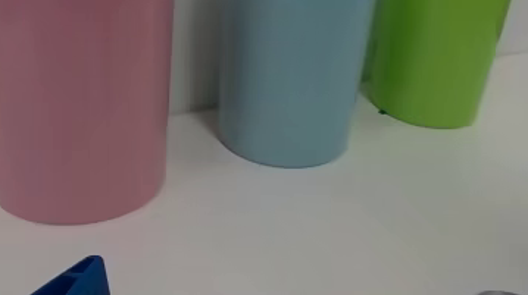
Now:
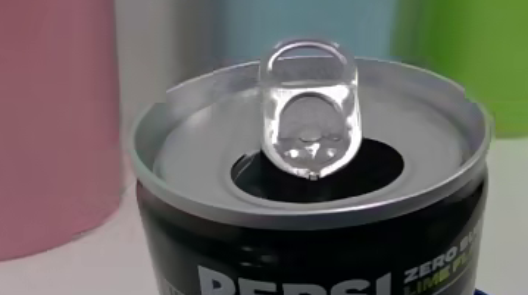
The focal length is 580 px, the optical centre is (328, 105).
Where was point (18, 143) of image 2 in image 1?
[112, 144]
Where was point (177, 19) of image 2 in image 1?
[190, 36]
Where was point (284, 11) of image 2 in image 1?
[292, 43]
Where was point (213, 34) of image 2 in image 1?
[232, 55]
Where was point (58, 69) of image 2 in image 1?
[141, 91]
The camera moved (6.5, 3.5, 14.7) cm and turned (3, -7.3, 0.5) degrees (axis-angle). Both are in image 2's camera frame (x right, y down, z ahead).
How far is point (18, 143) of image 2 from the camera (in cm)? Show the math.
In image 1: (112, 144)
Lens distortion: small
Corrected for the turn = (112, 144) rotated by (-3, 7.3, -0.5) degrees = (192, 174)
Parallax in x = 192 - 18 = 174 px
Pixels from centre = 192 - 328 = -136 px
Depth = (focal length × move right - pixels from centre × move ahead) / parallax = (580 × 6.5 - (-136) × 14.7) / 174 = (3770 - (-1999.2)) / 174 = 5769.2 / 174 = 33.2 cm
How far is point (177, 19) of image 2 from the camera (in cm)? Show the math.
In image 1: (190, 36)
Lens distortion: small
Corrected for the turn = (190, 36) rotated by (-3, 7.3, -0.5) degrees = (266, 69)
Parallax in x = 266 - 177 = 89 px
Pixels from centre = 266 - 328 = -62 px
Depth = (focal length × move right - pixels from centre × move ahead) / parallax = (580 × 6.5 - (-62) × 14.7) / 89 = (3770 - (-911.4)) / 89 = 4681.4 / 89 = 52.6 cm
